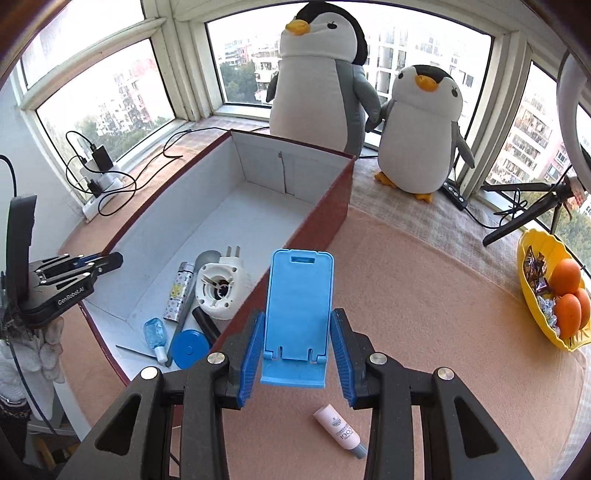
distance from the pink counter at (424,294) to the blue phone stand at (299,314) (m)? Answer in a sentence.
The vector from the pink counter at (424,294) to the blue phone stand at (299,314) has a length of 0.208m.
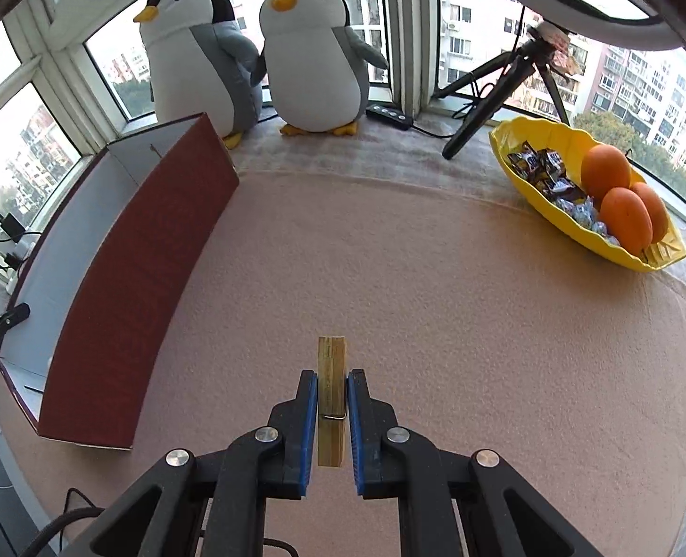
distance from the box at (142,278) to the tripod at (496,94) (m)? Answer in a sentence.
The vector from the box at (142,278) to the tripod at (496,94) has a length of 0.384m.
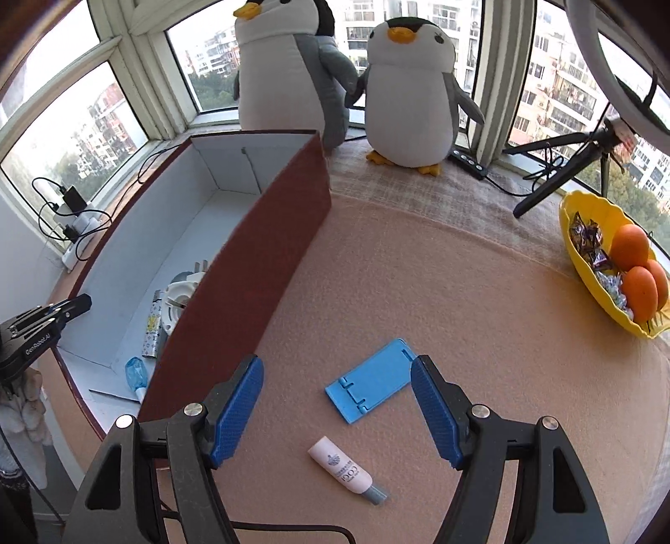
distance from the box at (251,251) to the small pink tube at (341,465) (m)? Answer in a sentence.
The vector from the box at (251,251) to the small pink tube at (341,465) has a length of 0.171m.
